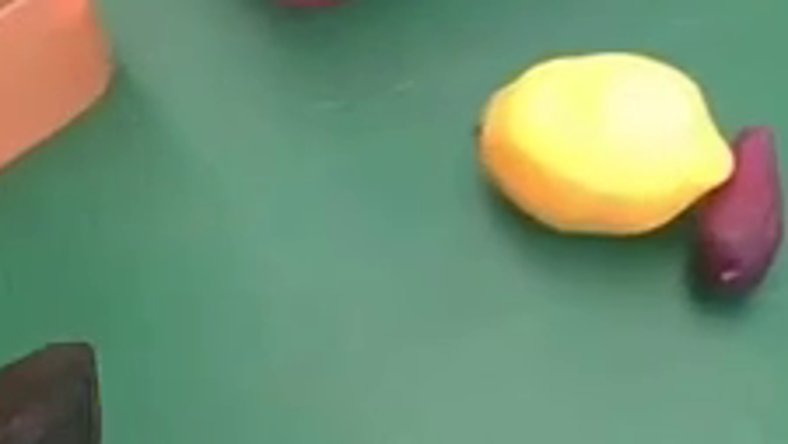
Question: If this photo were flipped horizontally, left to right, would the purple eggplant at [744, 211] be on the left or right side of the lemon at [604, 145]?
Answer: left

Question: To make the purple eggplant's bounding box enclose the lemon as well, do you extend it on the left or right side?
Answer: left

